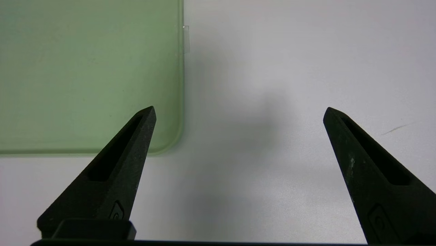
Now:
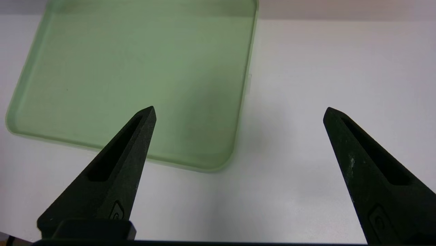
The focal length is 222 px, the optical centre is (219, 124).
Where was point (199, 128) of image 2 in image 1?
[139, 105]
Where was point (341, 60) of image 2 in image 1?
out of view
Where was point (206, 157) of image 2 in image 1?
[154, 137]
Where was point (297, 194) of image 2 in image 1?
[264, 159]
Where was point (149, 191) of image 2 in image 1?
hidden
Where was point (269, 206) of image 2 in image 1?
[234, 179]
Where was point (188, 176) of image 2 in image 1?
hidden
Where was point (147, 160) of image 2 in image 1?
[87, 153]
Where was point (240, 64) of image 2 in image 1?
[174, 16]
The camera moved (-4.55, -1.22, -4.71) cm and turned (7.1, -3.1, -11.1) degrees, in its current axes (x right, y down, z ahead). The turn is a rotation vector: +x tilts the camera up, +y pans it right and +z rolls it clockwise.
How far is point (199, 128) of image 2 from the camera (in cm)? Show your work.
Match in image 1: (139, 105)
Lens distortion: small
Corrected for the turn = (139, 105) rotated by (-7.1, 3.1, 11.1) degrees = (155, 119)
Disparity in x = 155 - 199 = -44 px
Pixels from centre = 155 - 219 = -64 px
Depth = (focal length × move right - pixels from centre × move ahead) / disparity = (222 × (-4.55) - (-64) × (-4.71)) / (-44) = (-1010.1 - 301.44) / (-44) = -1311.54 / (-44) = 29.8 cm
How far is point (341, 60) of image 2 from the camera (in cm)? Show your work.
Match in image 1: out of view, so can't triangulate
Estimated depth ≈ 28.3 cm
